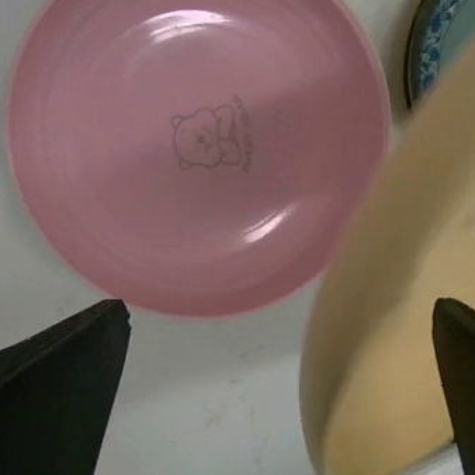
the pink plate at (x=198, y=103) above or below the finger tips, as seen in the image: above
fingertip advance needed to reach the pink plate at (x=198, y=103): 17.1 cm
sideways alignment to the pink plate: left 4.8 cm
